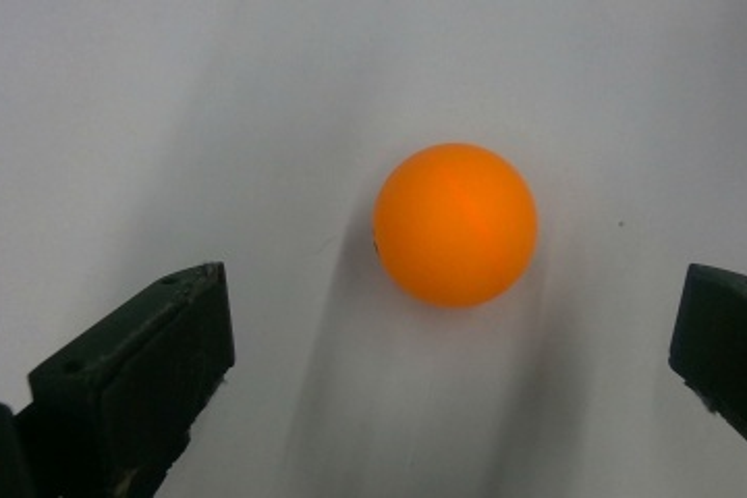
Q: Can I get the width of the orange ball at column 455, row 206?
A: 37 mm.
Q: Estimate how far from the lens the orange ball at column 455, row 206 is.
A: 97 mm.
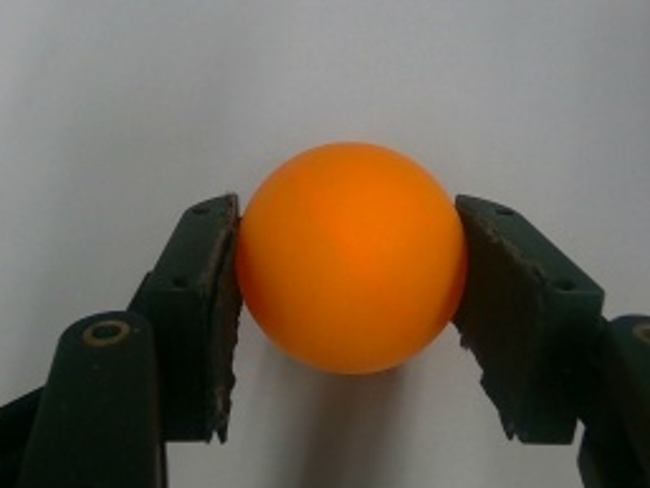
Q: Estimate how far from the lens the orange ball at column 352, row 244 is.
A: 75 mm.
